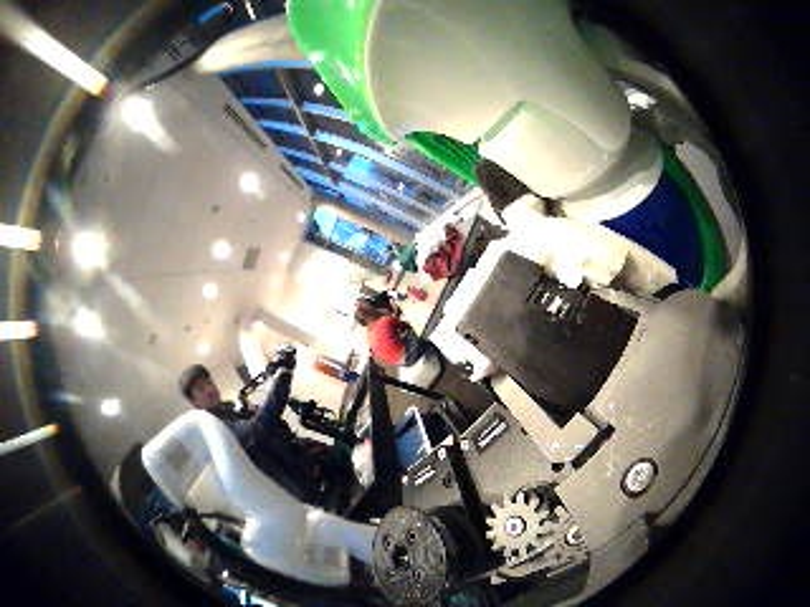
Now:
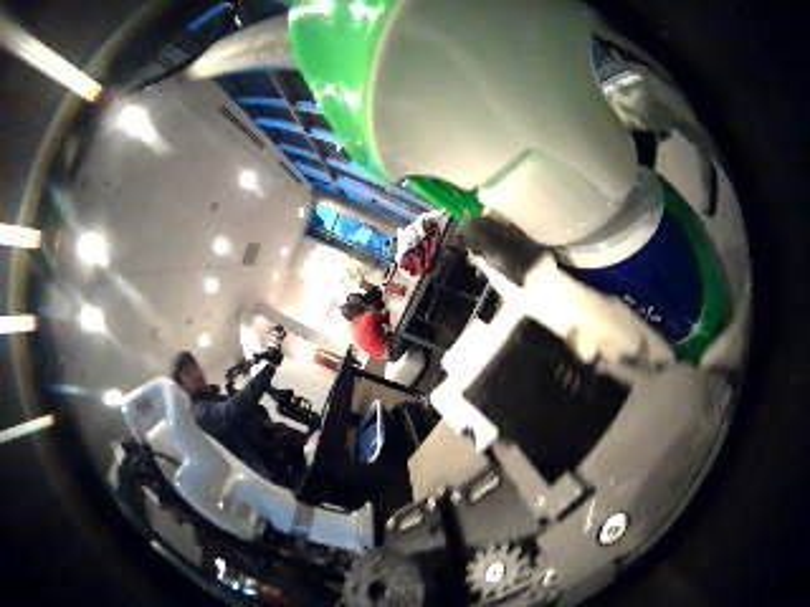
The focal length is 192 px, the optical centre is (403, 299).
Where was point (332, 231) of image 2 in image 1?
[332, 236]
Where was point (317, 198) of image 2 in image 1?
[317, 203]
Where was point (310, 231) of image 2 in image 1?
[309, 236]
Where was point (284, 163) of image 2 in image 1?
[285, 165]
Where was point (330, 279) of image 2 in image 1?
[330, 284]
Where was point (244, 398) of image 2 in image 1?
[267, 413]
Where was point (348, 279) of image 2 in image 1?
[348, 284]
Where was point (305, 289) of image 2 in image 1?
[304, 294]
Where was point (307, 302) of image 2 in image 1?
[307, 307]
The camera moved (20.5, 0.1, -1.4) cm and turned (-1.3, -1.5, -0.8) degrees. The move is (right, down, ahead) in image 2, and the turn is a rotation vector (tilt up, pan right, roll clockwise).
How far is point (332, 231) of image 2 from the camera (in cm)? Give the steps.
Match in image 1: (332, 236)
Lens distortion: small
Corrected for the turn = (332, 236) rotated by (1.3, 1.5, 0.8) degrees = (338, 231)
Disparity in x = 338 - 332 = 6 px, too small to triangulate
Estimated depth ≈ 614.5 cm
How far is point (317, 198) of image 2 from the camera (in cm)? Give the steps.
Match in image 1: (317, 203)
Lens distortion: too large to triangulate
Estimated depth ≈ 538.9 cm
